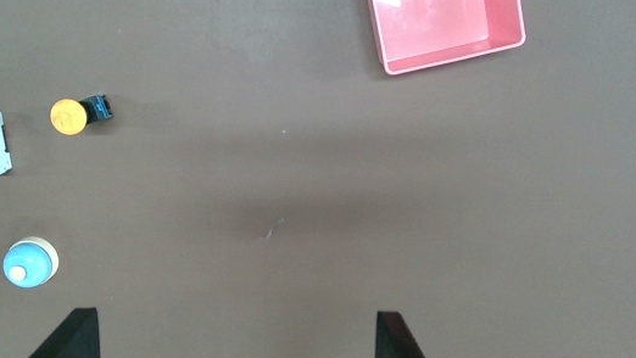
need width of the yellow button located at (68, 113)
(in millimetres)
About 38 mm across.
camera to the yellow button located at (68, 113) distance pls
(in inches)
I'd say 19.9 in.
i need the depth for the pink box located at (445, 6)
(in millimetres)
Approximately 536 mm.
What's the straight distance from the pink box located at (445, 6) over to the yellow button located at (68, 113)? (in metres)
It comes to 0.436 m.
